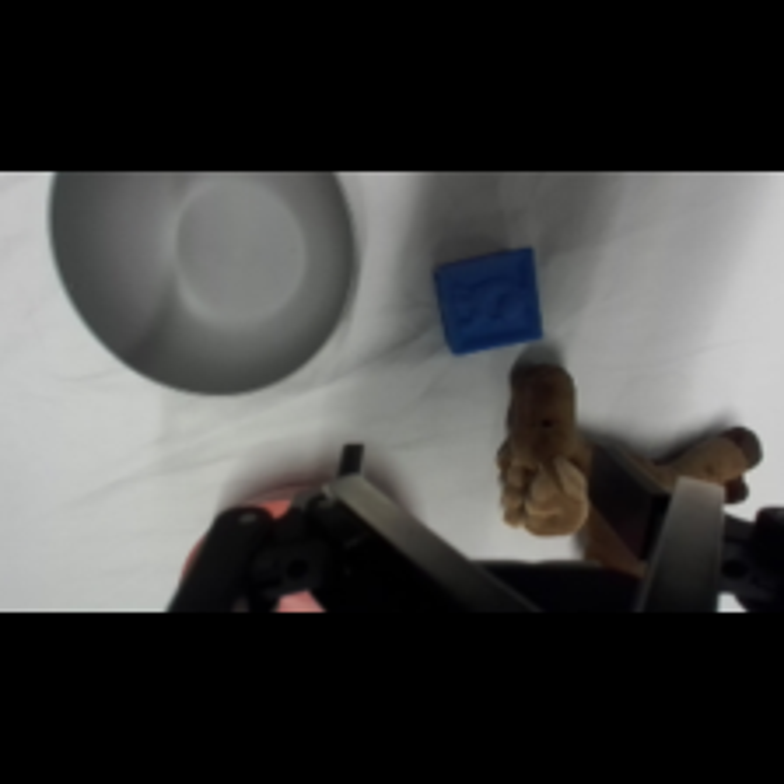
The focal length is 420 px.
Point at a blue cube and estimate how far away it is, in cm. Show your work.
Pixel: (488, 302)
Endpoints: (441, 312), (537, 292)
Size in pixels = sqrt((537 - 441)^2 + (312 - 292)^2) = 98 px
Real size: about 5.9 cm
Distance from the camera = focal length * real size / size in pixels = 420 * 5.9 / 98 = 25.3 cm
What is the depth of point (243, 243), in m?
0.30
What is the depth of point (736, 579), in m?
0.10
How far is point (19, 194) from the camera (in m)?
0.30
